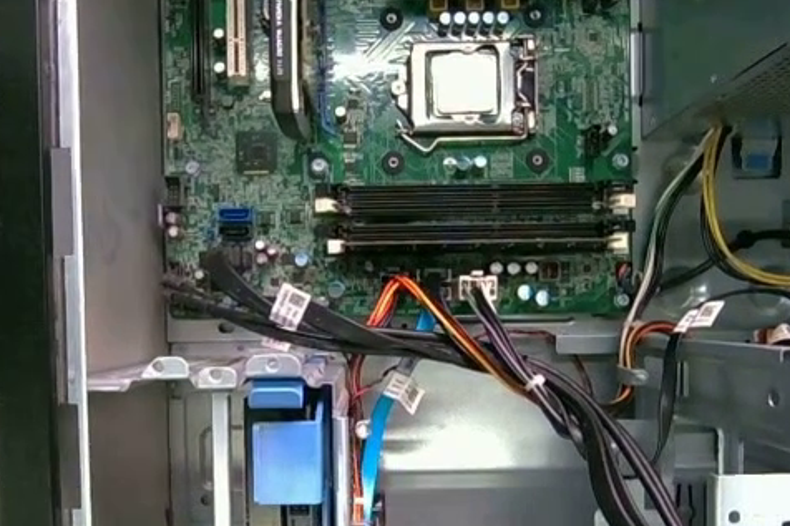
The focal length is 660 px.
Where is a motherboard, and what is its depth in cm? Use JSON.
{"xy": [394, 100], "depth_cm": 34.3}
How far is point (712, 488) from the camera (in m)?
0.202
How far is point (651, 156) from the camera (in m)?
0.352
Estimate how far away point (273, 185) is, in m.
0.344
